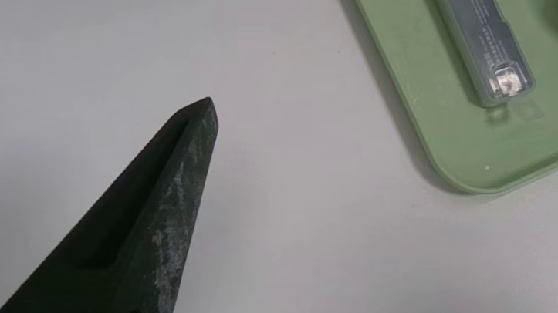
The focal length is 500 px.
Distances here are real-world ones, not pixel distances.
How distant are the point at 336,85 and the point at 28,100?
0.570ft

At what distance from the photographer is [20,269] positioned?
0.915 ft

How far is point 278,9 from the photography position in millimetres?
316

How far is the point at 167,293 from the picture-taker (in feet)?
0.319

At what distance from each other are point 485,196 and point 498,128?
44 mm

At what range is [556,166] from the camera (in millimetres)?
275

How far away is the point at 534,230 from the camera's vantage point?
0.920 feet

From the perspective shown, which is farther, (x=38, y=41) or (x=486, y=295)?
(x=38, y=41)

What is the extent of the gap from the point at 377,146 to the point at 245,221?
0.088 metres

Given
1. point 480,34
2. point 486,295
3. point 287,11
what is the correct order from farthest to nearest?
point 287,11 → point 480,34 → point 486,295

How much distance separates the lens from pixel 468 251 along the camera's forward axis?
0.278m

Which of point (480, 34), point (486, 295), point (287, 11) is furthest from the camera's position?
point (287, 11)

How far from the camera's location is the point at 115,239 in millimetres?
87

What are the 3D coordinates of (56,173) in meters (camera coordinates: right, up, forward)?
(-0.118, -0.008, 0.291)

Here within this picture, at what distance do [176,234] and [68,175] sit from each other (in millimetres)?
210

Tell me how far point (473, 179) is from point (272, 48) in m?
0.146

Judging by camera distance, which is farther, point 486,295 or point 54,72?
point 54,72

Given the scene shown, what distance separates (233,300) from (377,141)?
0.120 meters

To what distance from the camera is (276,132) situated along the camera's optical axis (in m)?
0.296

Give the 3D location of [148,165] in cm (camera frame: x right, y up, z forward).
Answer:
(-2.5, -0.2, 10.3)

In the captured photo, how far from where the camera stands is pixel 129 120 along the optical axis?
29.8 cm

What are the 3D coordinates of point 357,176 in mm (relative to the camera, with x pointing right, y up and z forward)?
(47, -11, 289)

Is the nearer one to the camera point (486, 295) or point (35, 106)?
point (486, 295)
